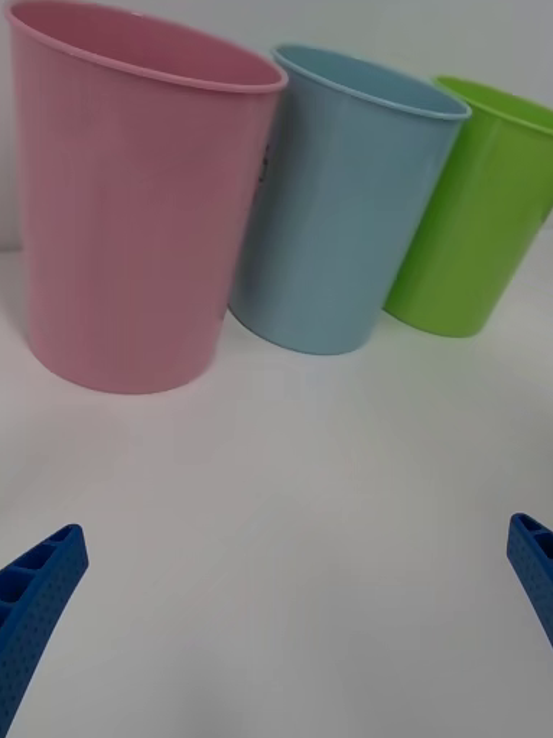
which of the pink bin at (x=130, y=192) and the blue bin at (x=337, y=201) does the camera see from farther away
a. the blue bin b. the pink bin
a
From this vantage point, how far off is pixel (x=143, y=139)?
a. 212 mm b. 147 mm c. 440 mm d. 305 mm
d
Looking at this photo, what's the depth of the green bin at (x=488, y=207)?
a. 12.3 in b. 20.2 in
b
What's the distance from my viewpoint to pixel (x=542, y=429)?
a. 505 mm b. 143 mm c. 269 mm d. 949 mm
a
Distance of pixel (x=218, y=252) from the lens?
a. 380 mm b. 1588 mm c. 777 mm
a
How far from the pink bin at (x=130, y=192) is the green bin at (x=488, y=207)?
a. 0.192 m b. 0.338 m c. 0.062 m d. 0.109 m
b
